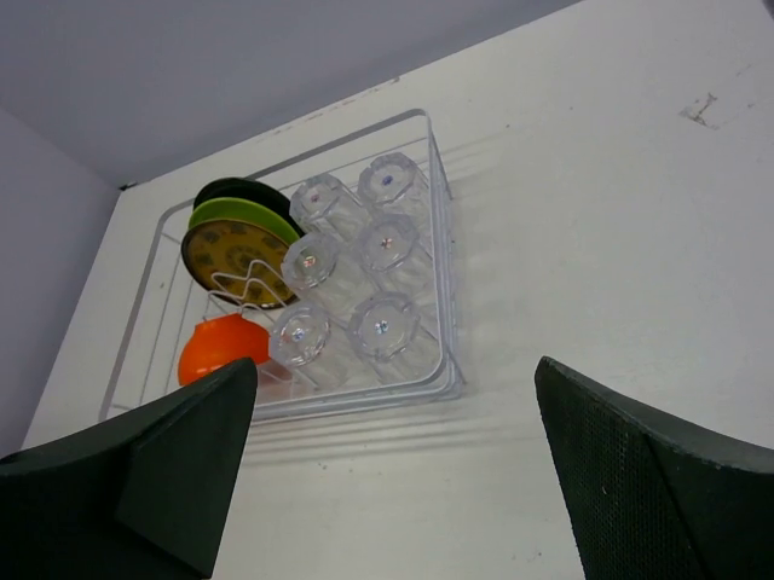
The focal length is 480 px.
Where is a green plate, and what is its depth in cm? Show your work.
Location: (224, 208)
Opposite edges: (194, 210), (292, 226)
Span in pixels = sqrt((292 - 194)**2 + (226 - 210)**2) = 99 px
Physical span ~ 11.9 cm
Depth = focal length * physical span / span in pixels = 480 * 11.9 / 99 = 57.7 cm
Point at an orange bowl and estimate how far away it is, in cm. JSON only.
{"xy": [224, 338], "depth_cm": 49.3}
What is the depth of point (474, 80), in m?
0.646
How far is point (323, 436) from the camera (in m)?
0.500
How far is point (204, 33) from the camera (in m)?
0.734
